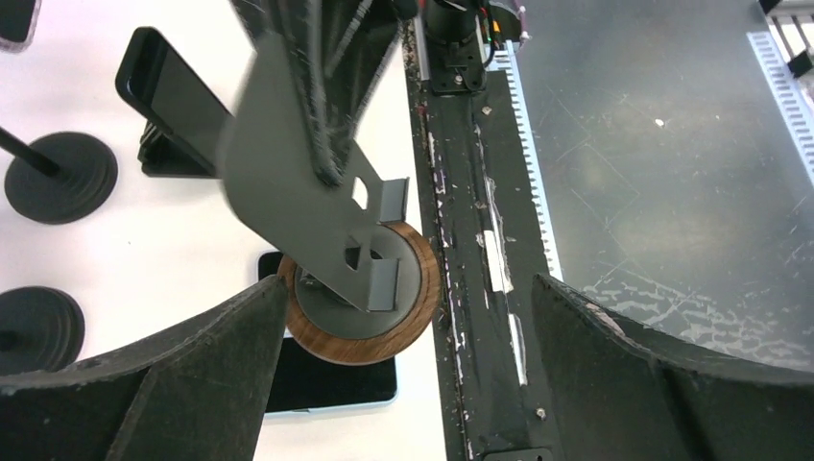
Query: How far apart sideways are the gripper tips and the phone at [162, 88], and in what direction?
Result: Left: 21.9 centimeters
Query: What distance along the pointing axis separates the jaws from the phone at [162, 88]?
Result: 25.1 centimeters
